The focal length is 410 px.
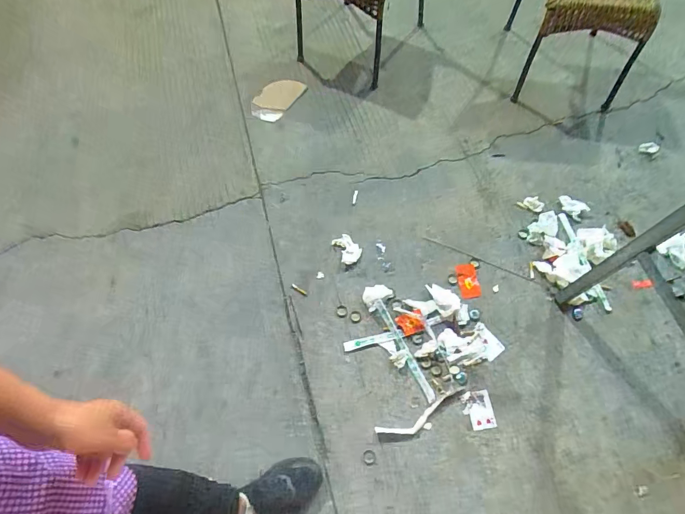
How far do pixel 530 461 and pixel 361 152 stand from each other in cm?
97.3

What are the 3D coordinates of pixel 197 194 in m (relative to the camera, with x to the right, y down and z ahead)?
(-0.465, -0.201, 1.324)

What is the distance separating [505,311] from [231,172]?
3.061 feet

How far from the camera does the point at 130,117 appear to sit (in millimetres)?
1478

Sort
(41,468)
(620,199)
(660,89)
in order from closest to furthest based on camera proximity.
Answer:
1. (41,468)
2. (620,199)
3. (660,89)

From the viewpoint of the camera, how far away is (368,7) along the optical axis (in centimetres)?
123.4

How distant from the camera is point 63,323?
3.761 feet

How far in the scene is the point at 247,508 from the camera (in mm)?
828

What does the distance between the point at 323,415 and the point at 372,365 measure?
174 mm

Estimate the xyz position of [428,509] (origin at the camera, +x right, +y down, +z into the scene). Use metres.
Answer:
(0.194, 0.570, 0.943)

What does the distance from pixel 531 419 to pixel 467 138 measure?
0.86 meters

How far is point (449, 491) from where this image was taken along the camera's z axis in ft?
3.14

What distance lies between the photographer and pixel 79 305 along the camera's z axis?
117.0 cm

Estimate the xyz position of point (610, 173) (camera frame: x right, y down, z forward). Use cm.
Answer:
(85.9, -26.9, 130.7)

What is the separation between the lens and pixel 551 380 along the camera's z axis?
1046mm

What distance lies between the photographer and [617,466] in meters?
0.98

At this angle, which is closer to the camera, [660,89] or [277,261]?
[277,261]

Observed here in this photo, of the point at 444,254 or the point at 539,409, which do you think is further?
the point at 444,254

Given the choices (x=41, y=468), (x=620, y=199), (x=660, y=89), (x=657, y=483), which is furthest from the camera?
(x=660, y=89)

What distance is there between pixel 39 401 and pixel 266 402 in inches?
27.33

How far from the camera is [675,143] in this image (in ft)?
4.43

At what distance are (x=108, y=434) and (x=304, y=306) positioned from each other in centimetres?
72.1

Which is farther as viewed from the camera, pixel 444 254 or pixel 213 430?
pixel 444 254
